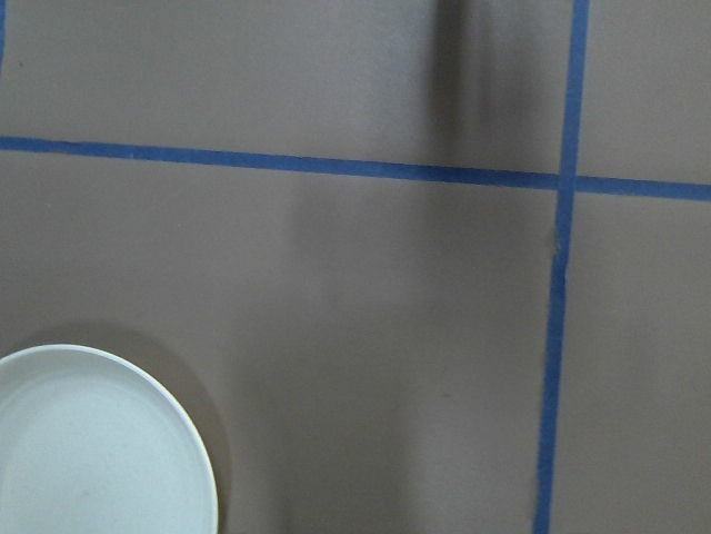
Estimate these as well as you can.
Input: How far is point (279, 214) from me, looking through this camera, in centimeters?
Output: 34.0 centimeters.
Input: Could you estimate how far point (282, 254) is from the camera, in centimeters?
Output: 33.9 centimeters.
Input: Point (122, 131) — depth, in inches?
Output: 14.0 inches.
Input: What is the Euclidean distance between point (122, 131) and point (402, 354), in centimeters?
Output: 24.4 centimeters.
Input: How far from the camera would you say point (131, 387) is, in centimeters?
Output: 33.6 centimeters.
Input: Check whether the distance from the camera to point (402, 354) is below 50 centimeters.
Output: Yes.
